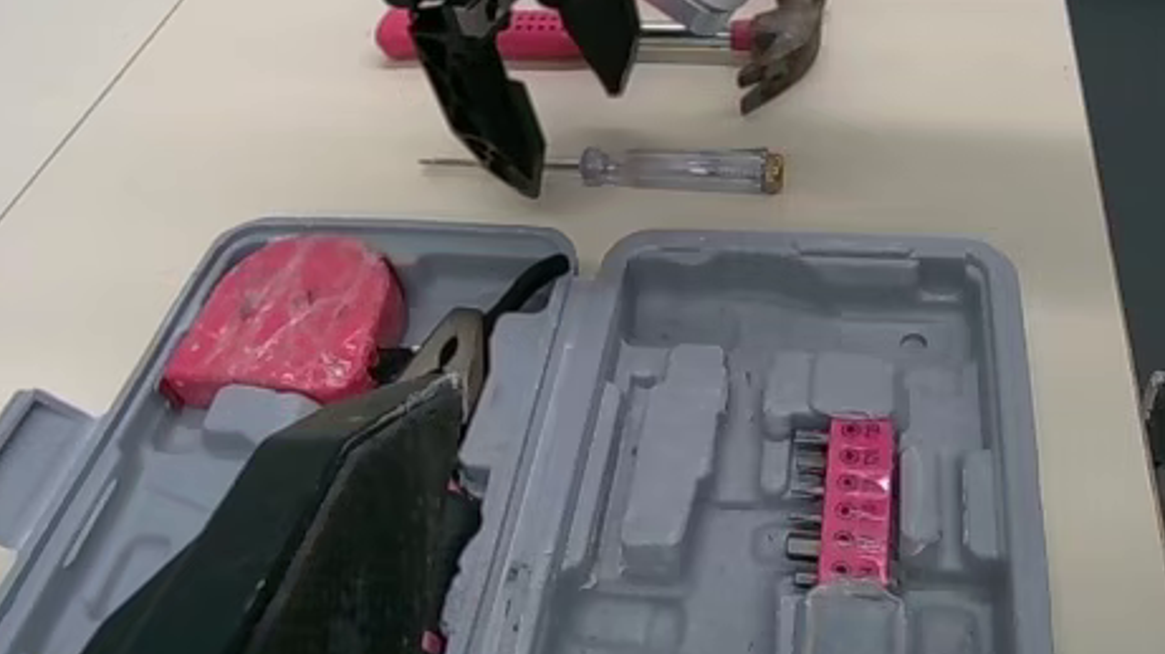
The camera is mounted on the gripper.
how wide would u say the pink bit strip is

about 0.6 in

